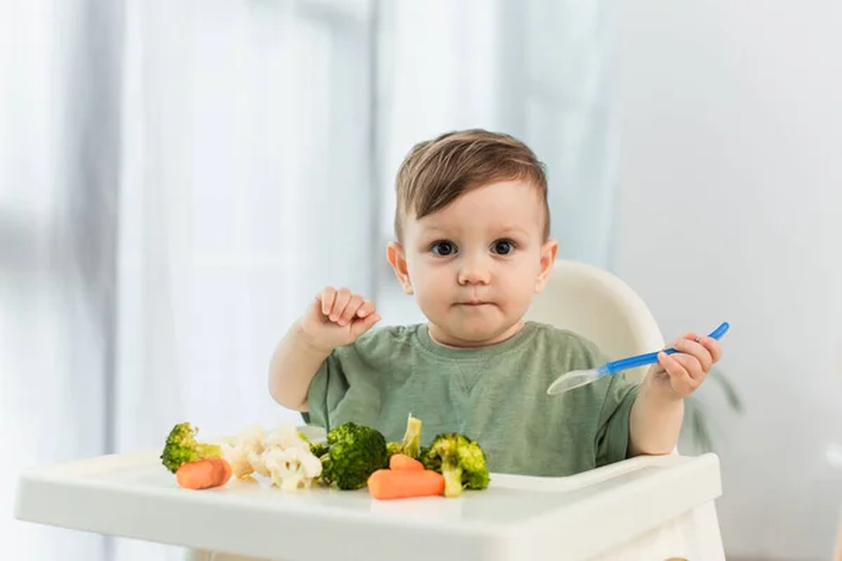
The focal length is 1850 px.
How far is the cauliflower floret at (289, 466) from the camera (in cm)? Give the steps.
Edges: (264, 467), (322, 467)
Real size ~ 3.8 cm
Size in the image = 322 - 264 = 58 px
Depth = focal length * real size / size in the image = 1850 * 3.8 / 58 = 121.2 cm
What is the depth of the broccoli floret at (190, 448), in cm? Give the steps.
Edges: (163, 465), (218, 445)
Real size ~ 3.9 cm
Size in the image = sqrt((218 - 163)**2 + (465 - 445)**2) = 59 px
Depth = focal length * real size / size in the image = 1850 * 3.9 / 59 = 122.3 cm
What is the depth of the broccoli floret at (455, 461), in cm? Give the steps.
Edges: (439, 435), (477, 490)
Real size ~ 4.4 cm
Size in the image = sqrt((477 - 439)**2 + (490 - 435)**2) = 67 px
Depth = focal length * real size / size in the image = 1850 * 4.4 / 67 = 121.5 cm
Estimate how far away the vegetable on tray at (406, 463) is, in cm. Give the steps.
Edges: (388, 466), (424, 467)
Real size ~ 2.3 cm
Size in the image = sqrt((424 - 388)**2 + (467 - 466)**2) = 36 px
Depth = focal length * real size / size in the image = 1850 * 2.3 / 36 = 118.2 cm
